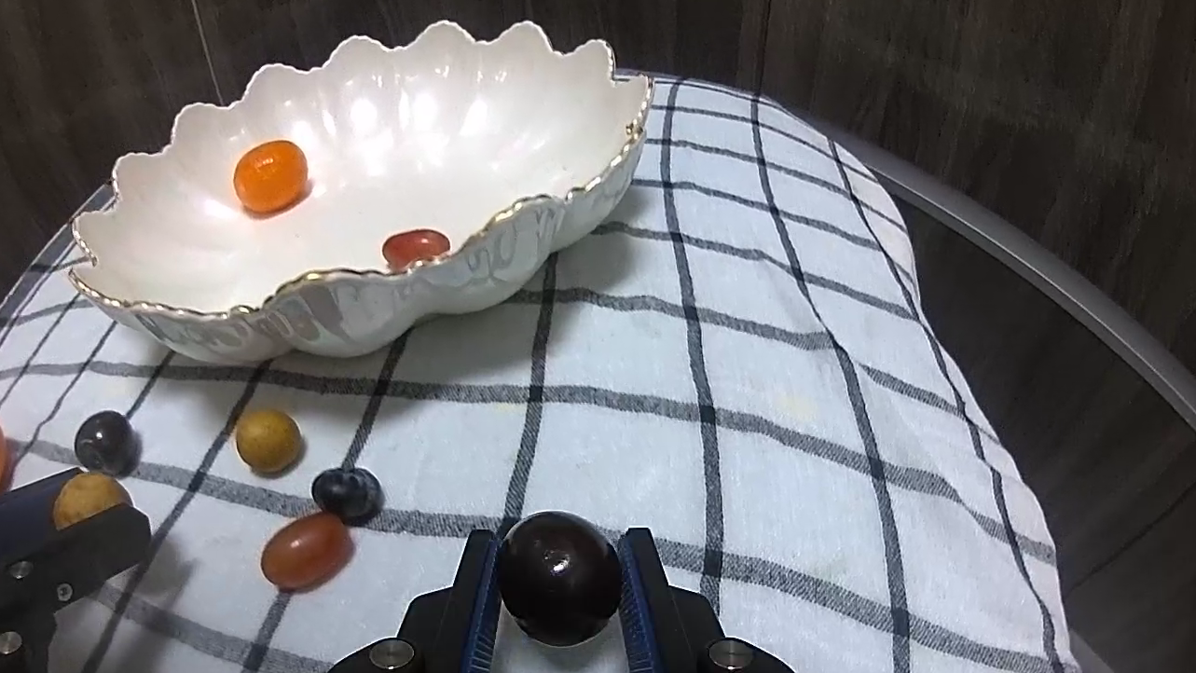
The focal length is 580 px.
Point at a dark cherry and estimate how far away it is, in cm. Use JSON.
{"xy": [557, 566], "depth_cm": 10.4}
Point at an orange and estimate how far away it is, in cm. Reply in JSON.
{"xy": [272, 171], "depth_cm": 27.2}
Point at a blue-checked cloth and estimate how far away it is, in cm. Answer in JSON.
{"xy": [728, 373], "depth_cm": 20.3}
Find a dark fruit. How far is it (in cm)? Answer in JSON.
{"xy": [107, 445], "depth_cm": 17.3}
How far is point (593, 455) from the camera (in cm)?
18.4
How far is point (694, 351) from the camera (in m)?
0.211
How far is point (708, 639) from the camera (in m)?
0.080
